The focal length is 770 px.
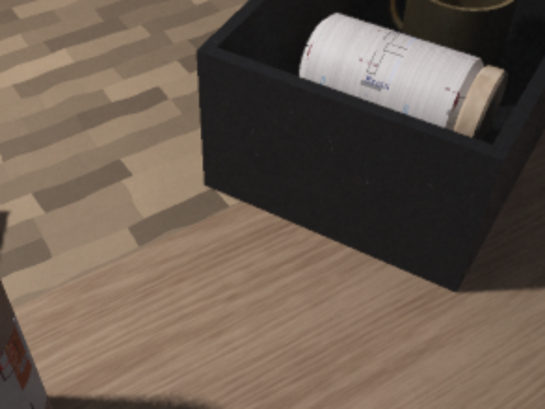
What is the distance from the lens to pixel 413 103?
1.671ft

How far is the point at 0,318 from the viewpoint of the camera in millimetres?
337

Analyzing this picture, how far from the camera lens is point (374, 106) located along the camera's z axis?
463 mm

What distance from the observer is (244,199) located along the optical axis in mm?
571

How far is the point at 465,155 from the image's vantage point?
44.4 centimetres

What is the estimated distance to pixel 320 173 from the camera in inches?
20.18

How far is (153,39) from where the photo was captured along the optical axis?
71.4 cm

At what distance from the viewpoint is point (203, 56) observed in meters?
0.498

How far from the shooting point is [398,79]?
51.1cm
